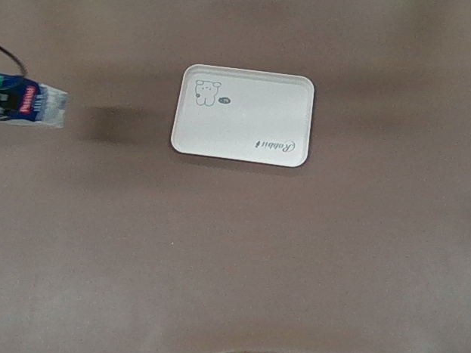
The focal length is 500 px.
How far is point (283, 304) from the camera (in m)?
1.00
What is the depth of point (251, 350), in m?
0.95
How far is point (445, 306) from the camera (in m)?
0.99
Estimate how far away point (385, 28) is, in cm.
121.1
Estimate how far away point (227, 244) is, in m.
1.04
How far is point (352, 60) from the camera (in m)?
1.19
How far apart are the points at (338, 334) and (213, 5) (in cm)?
79.5
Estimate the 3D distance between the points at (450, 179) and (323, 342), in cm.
43.9
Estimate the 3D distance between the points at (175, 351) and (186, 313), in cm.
7.3
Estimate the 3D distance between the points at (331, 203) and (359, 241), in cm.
9.5
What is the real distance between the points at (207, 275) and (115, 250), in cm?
20.2
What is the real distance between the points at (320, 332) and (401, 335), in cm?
15.7
